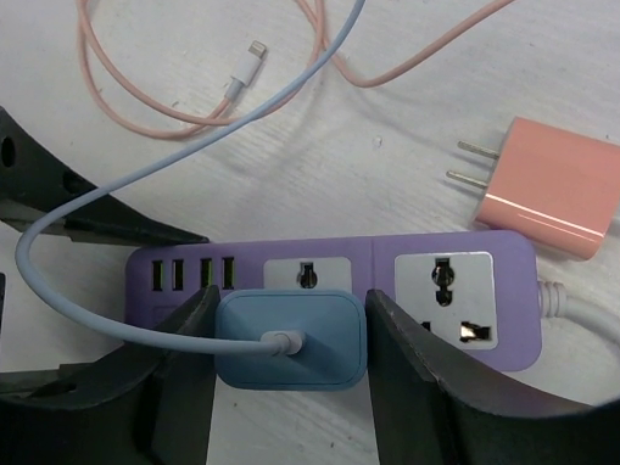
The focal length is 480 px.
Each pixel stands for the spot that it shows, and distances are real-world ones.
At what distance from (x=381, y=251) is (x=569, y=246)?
64 millimetres

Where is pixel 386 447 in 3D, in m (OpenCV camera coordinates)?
(0.018, 0.050, 0.109)

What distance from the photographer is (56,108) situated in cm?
24.8

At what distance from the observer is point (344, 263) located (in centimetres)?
17.7

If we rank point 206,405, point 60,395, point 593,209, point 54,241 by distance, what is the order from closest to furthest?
point 60,395
point 206,405
point 593,209
point 54,241

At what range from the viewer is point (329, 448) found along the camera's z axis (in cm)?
20.1

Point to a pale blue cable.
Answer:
(73, 205)

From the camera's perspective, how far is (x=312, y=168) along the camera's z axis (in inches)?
8.47

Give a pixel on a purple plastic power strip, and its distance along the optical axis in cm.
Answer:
(446, 255), 17.0 cm

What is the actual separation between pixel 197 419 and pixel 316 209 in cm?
12.0

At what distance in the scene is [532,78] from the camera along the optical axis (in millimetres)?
200

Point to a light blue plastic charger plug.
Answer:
(290,343)

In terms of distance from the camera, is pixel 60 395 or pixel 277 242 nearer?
pixel 60 395

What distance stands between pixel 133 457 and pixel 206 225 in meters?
0.16

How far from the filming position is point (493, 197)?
171mm

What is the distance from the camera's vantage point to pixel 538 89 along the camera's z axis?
0.652 feet

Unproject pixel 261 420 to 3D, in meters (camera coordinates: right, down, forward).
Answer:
(-0.021, 0.083, 0.208)

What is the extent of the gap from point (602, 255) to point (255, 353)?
0.15 meters

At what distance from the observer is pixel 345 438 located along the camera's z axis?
0.655 ft

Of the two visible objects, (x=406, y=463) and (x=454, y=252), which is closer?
(x=406, y=463)
